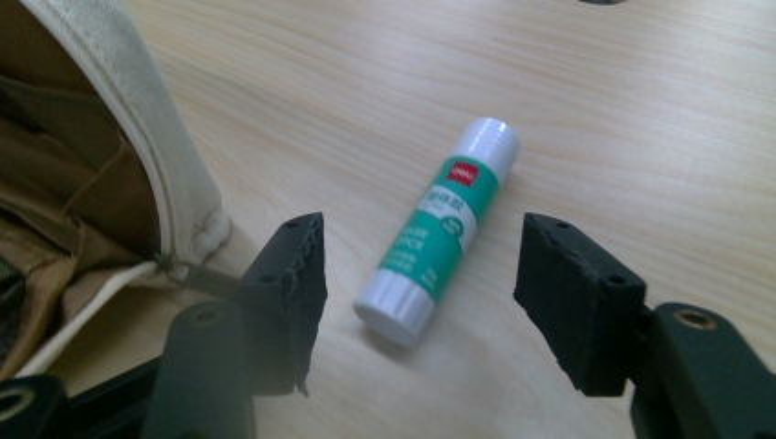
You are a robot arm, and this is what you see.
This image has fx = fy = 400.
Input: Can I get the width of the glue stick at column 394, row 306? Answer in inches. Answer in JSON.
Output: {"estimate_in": 0.9}
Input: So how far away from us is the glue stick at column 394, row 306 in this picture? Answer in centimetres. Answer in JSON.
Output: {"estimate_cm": 12.6}
